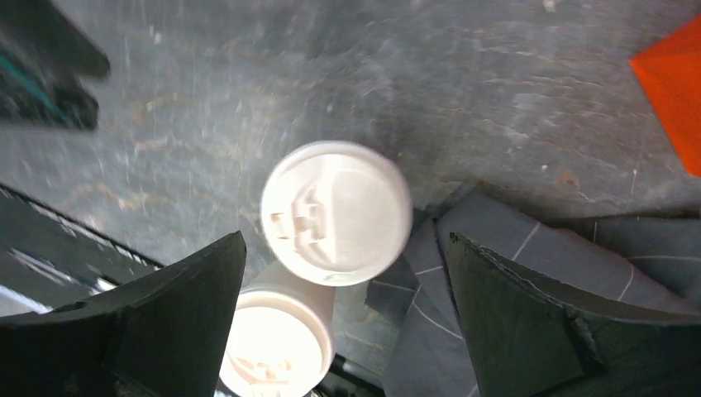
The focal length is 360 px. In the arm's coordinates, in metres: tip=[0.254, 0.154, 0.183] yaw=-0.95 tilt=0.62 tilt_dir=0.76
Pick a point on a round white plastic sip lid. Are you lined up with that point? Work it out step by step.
Round white plastic sip lid: pixel (336, 198)
Going straight down, the gripper lands at: (355, 202)
Error right in the image ≈ -0.011 m
Error up in the image ≈ 0.002 m
Image right, in the arm's axes = (cos(yaw), sin(yaw)) = (cos(-0.95), sin(-0.95)) = (0.582, -0.813)
Image up, in the arm's axes = (-sin(yaw), cos(yaw)) = (0.813, 0.582)
Move = error right × image right + error up × image up = -0.011 × (0.582, -0.813) + 0.002 × (0.813, 0.582) = (-0.005, 0.010) m
Target = tip + move = (0.254, 0.154) + (-0.005, 0.010) = (0.249, 0.164) m
Distance to move = √((-0.005)² + 0.010²) = 0.011 m
Lined up (within 0.02 m)? 0.011 < 0.02, so yes
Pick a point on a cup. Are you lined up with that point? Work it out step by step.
Cup: pixel (278, 355)
Going straight down, the gripper lands at: (355, 202)
Error right in the image ≈ -0.052 m
Error up in the image ≈ -0.113 m
Image right, in the arm's axes = (cos(yaw), sin(yaw)) = (cos(-0.95), sin(-0.95)) = (0.582, -0.813)
Image up, in the arm's axes = (-sin(yaw), cos(yaw)) = (0.813, 0.582)
Move = error right × image right + error up × image up = -0.052 × (0.582, -0.813) + (-0.113) × (0.813, 0.582) = (-0.122, -0.023) m
Target = tip + move = (0.254, 0.154) + (-0.122, -0.023) = (0.132, 0.131) m
Distance to move = √((-0.122)² + (-0.023)²) = 0.124 m
Lined up (within 0.02 m)? 0.124 ≥ 0.02, so no
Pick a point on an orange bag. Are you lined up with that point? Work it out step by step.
Orange bag: pixel (665, 66)
Going straight down, the gripper lands at: (355, 202)
Error right in the image ≈ 0.210 m
Error up in the image ≈ 0.080 m
Image right, in the arm's axes = (cos(yaw), sin(yaw)) = (cos(-0.95), sin(-0.95)) = (0.582, -0.813)
Image up, in the arm's axes = (-sin(yaw), cos(yaw)) = (0.813, 0.582)
Move = error right × image right + error up × image up = 0.210 × (0.582, -0.813) + 0.080 × (0.813, 0.582) = (0.187, -0.124) m
Target = tip + move = (0.254, 0.154) + (0.187, -0.124) = (0.441, 0.030) m
Distance to move = √(0.187² + (-0.124)²) = 0.224 m
Lined up (within 0.02 m)? 0.224 ≥ 0.02, so no
